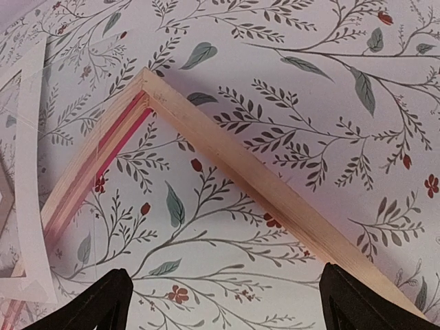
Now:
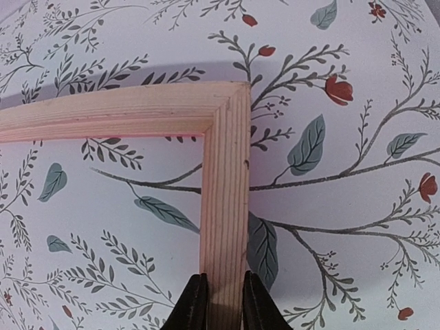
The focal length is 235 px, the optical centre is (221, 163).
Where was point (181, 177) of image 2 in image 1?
[314, 46]
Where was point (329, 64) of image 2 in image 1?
[378, 6]
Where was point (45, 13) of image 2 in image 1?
out of view
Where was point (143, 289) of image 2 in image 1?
[288, 118]
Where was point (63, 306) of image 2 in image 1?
[192, 161]
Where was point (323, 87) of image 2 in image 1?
[377, 15]
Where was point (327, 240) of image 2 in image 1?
[397, 88]
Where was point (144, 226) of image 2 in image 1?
[289, 73]
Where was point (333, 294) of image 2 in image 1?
[409, 124]
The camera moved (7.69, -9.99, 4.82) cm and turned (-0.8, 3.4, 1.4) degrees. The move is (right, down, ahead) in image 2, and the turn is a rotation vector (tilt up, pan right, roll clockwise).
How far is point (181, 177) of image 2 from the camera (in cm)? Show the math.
In image 1: (314, 46)
Lens distortion: too large to triangulate
Depth by eye ≈ 11.1 cm
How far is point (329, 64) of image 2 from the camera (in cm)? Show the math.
In image 1: (378, 6)
Lens distortion: too large to triangulate
Depth by eye ≈ 10.7 cm
